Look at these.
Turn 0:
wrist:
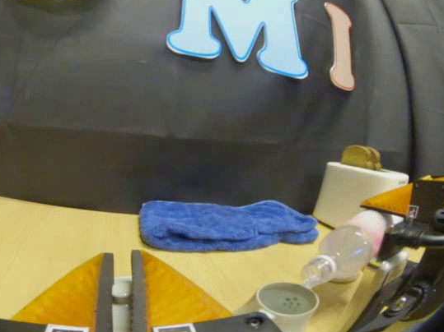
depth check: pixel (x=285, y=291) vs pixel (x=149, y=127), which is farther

pixel (x=149, y=127)

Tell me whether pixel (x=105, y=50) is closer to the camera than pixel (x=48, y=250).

no

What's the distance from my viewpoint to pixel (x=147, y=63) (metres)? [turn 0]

approximately 0.483 m

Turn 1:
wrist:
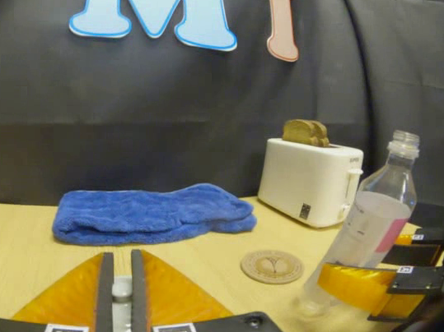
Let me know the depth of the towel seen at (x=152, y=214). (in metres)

approximately 0.436 m

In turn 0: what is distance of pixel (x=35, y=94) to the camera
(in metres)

approximately 0.390 m

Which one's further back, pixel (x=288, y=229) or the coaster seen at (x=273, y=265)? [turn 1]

pixel (x=288, y=229)

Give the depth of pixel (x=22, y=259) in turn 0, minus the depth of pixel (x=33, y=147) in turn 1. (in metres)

-0.150 m

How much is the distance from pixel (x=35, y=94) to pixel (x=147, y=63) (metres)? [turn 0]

approximately 0.244 m

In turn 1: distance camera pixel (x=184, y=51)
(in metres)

approximately 0.520 m

